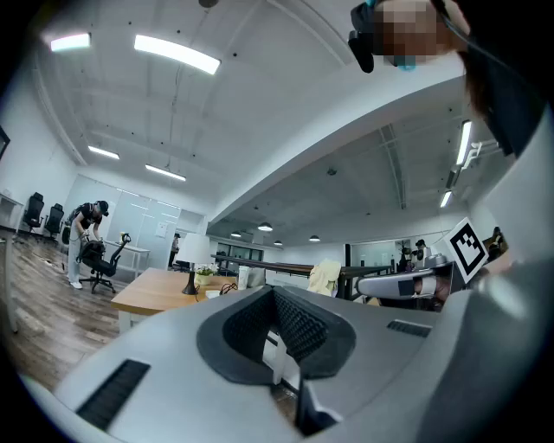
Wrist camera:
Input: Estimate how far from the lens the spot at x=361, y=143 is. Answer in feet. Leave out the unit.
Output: 6.9
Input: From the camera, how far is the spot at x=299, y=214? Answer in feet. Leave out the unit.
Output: 17.8
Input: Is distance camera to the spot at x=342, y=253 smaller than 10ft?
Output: No.
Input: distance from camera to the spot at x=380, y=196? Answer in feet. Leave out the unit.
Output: 11.6
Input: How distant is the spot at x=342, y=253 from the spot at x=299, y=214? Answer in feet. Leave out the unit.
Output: 9.3
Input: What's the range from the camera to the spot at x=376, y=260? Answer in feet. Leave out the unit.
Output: 15.7
